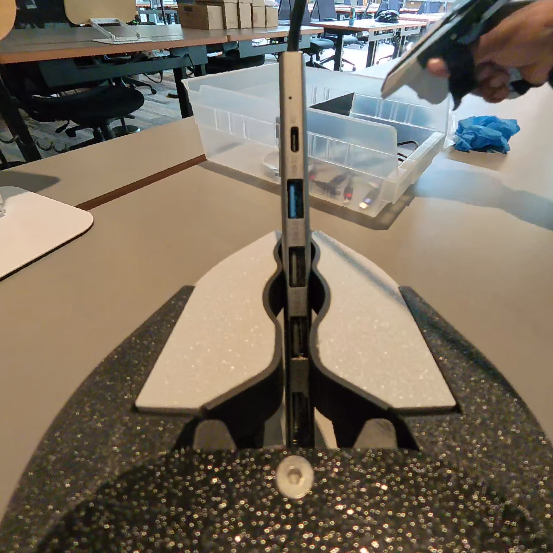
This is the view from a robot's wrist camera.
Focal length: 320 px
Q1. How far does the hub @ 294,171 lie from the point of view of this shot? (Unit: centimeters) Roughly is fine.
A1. 10 cm.

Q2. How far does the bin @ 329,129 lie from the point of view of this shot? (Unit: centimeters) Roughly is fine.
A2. 31 cm.

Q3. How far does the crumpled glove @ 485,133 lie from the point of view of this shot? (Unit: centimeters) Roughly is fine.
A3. 51 cm.

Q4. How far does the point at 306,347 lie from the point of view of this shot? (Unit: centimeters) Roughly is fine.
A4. 11 cm.

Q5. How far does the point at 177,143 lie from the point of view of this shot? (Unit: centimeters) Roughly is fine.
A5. 51 cm.

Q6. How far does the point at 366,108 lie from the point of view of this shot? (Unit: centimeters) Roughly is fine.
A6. 47 cm.

